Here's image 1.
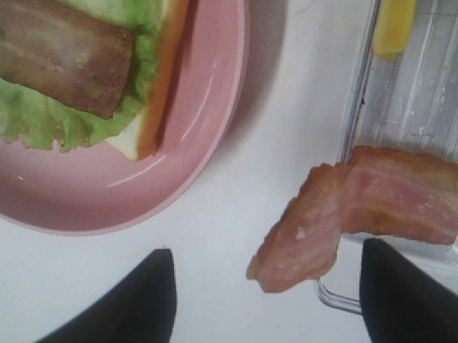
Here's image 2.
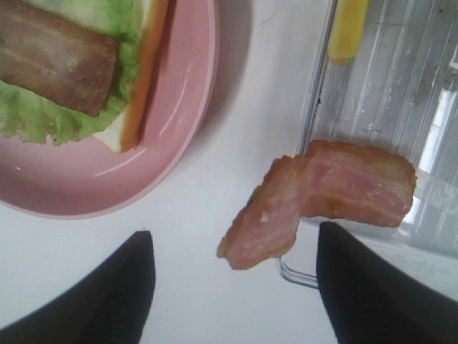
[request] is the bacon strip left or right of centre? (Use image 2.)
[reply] left
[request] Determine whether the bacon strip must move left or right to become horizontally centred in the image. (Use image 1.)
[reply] right
